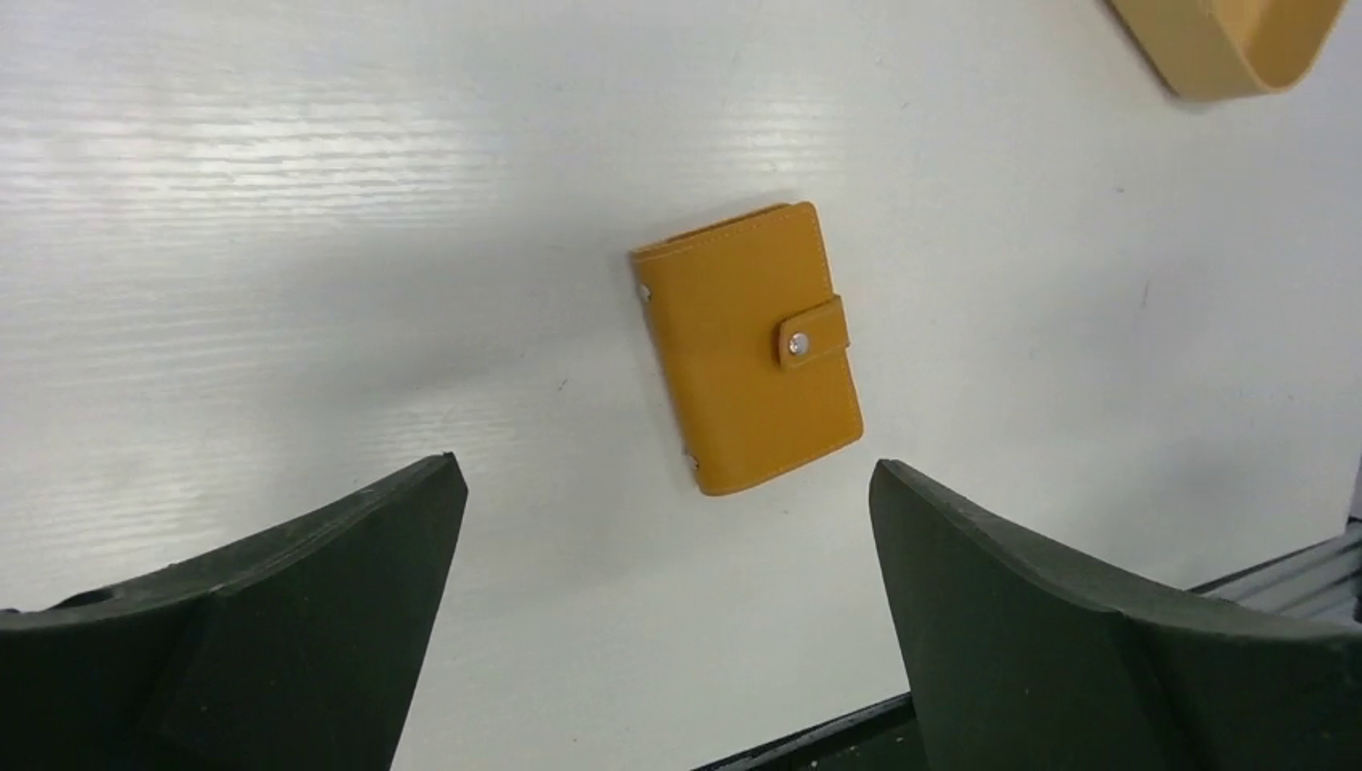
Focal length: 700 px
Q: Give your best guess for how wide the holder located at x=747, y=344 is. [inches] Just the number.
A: 3.1
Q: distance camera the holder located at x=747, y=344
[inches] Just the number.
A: 10.8
